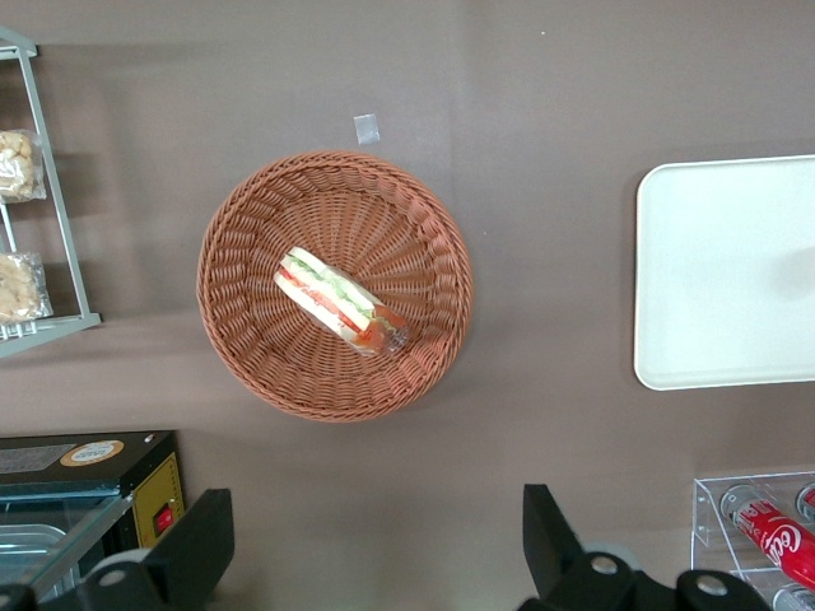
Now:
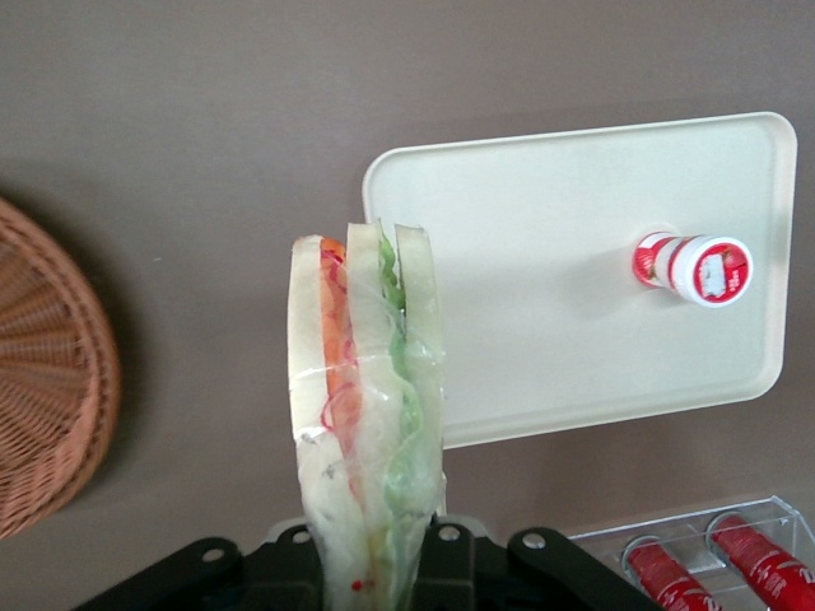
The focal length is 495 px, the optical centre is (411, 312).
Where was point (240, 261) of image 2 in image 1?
[541, 238]
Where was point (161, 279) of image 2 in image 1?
[485, 247]
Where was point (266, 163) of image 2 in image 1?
[570, 170]
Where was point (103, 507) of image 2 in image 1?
[415, 410]
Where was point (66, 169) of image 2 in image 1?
[438, 168]
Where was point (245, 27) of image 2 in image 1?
[570, 77]
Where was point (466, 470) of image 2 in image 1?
[680, 409]
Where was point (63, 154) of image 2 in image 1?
[437, 158]
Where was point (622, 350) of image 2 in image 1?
[814, 325]
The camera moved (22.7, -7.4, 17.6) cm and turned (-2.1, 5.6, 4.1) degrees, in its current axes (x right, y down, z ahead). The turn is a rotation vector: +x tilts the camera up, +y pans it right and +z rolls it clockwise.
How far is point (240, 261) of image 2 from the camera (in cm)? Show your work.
Match in image 1: (541, 238)
Lens distortion: small
Without the rotation = (541, 238) rotated by (2.1, -5.6, -4.1) degrees = (485, 214)
Parallax in x = 485 - 240 = 245 px
Pixels from centre = 485 - 411 = 74 px
Depth = (focal length * move right - pixels from centre * move ahead) / parallax = (495 * 22.7 - 74 * 17.6) / 245 = (11236.5 - 1302.4) / 245 = 9934.1 / 245 = 40.5 cm
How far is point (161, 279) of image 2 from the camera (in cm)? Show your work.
Match in image 1: (485, 247)
Lens distortion: small
Without the rotation = (485, 247) rotated by (2.1, -5.6, -4.1) degrees = (431, 226)
Parallax in x = 431 - 161 = 270 px
Pixels from centre = 431 - 411 = 20 px
Depth = (focal length * move right - pixels from centre * move ahead) / parallax = (495 * 22.7 - 20 * 17.6) / 270 = (11236.5 - 352) / 270 = 10884.5 / 270 = 40.3 cm
